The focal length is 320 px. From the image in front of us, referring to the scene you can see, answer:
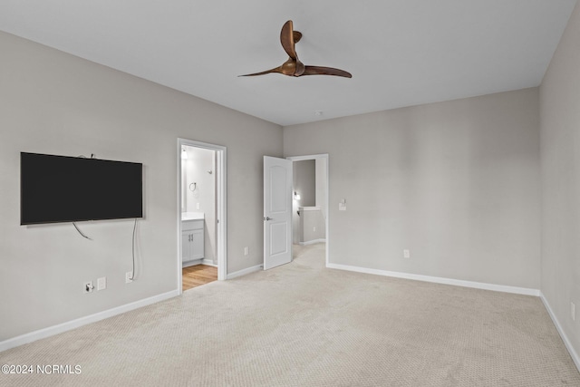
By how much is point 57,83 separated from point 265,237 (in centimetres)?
350

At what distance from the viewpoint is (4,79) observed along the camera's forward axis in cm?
268

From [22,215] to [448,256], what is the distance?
4990 mm

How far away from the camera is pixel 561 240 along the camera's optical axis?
289 centimetres

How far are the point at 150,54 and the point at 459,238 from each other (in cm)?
446

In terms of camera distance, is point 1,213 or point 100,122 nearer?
point 1,213

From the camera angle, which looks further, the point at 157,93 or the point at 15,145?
the point at 157,93

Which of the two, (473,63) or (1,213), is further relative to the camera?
(473,63)

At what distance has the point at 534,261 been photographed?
4.05 m

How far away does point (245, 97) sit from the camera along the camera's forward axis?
443 cm

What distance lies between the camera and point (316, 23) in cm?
255

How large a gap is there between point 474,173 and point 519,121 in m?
0.82

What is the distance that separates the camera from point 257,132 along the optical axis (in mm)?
5559

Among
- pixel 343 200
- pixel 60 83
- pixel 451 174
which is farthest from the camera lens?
pixel 343 200

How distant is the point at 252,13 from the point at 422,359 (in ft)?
9.84

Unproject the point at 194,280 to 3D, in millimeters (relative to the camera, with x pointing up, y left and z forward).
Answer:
(-1333, 1465, 4887)

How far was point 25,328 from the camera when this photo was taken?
2791 mm

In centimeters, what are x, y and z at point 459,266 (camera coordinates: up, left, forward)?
(-104, -239, 451)

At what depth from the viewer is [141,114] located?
12.2 feet

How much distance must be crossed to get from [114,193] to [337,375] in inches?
110

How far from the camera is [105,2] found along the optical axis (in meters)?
2.28

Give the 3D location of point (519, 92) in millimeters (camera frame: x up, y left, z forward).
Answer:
(1297, -2963, 4113)

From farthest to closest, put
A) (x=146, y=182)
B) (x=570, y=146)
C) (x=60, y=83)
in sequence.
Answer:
1. (x=146, y=182)
2. (x=60, y=83)
3. (x=570, y=146)
